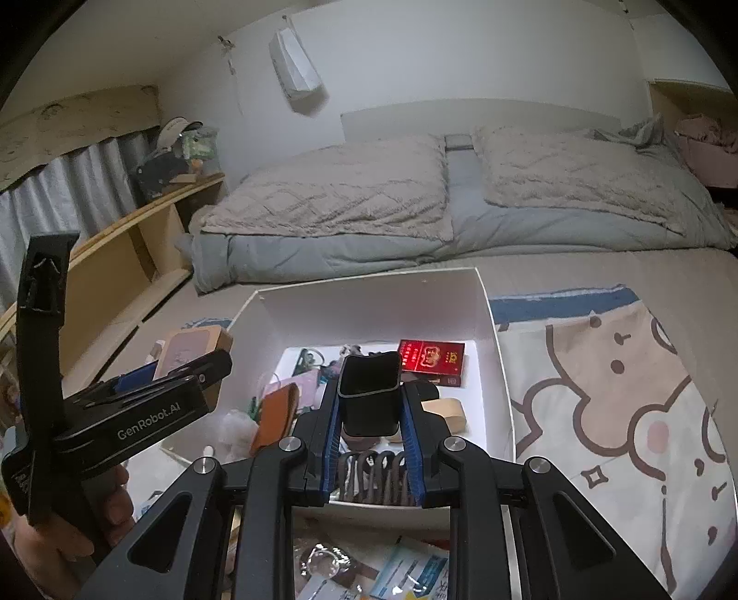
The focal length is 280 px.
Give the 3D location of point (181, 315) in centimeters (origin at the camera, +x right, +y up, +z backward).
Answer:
(-52.0, 0.4, -65.7)

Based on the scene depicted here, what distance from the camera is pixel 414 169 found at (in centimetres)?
68.5

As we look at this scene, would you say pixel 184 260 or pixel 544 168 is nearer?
pixel 544 168

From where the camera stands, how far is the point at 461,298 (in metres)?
0.34

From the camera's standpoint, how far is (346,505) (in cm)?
14.6

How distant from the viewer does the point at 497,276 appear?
21.91 inches

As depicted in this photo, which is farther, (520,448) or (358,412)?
(520,448)

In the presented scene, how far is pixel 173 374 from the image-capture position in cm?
12.4

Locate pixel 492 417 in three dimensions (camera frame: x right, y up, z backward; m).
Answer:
(0.119, -0.099, -0.250)

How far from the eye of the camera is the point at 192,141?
0.77 metres

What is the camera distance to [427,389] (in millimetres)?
318

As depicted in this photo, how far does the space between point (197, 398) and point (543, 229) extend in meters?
0.72

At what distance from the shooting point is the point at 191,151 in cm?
77.5

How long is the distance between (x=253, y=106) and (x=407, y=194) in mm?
795

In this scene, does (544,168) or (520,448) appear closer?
(520,448)

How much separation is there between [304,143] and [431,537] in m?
1.17

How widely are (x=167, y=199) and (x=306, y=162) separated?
1.651ft

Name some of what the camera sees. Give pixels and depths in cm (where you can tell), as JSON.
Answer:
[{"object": "black square tube", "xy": [369, 392]}, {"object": "red pack", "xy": [431, 357], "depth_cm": 34.8}]
